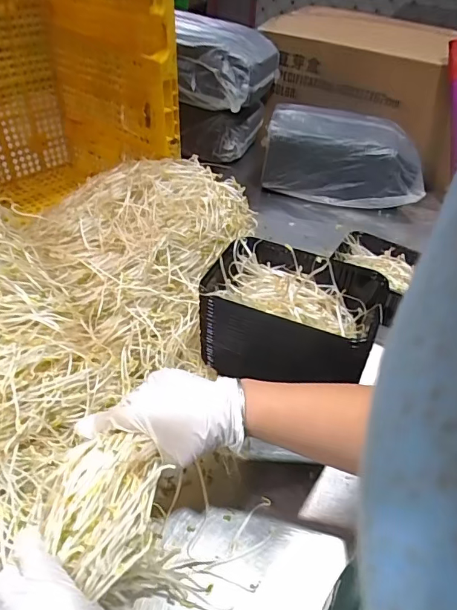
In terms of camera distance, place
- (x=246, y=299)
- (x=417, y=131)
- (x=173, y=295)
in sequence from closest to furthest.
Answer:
(x=246, y=299) → (x=173, y=295) → (x=417, y=131)

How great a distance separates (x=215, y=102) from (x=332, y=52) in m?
0.270

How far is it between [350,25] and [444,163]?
0.387 m

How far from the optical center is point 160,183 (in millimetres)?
682

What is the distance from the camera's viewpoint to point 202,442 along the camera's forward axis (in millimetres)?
388

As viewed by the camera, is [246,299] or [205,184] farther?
[205,184]

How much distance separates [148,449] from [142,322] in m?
0.243

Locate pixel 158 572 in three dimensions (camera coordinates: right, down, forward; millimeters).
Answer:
(-63, 243, 416)

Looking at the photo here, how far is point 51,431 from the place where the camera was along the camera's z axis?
1.587 ft

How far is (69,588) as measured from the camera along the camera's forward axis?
0.317 m

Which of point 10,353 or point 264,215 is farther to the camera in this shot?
point 264,215

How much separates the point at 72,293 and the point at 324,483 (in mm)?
383

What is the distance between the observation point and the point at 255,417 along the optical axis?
39.2 centimetres

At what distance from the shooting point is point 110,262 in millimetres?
623

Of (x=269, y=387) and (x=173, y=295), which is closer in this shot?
(x=269, y=387)

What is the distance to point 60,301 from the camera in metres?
0.552

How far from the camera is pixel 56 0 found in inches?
30.00

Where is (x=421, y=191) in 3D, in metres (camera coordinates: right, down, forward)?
(0.370, -0.217, 0.877)

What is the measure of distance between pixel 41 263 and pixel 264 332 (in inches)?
12.59

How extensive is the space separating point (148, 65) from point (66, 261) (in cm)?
32.5

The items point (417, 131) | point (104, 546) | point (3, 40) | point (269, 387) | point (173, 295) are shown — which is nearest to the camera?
point (104, 546)

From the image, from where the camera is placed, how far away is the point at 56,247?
0.621 metres

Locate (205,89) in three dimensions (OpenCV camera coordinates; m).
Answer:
(-0.045, -0.429, 0.912)
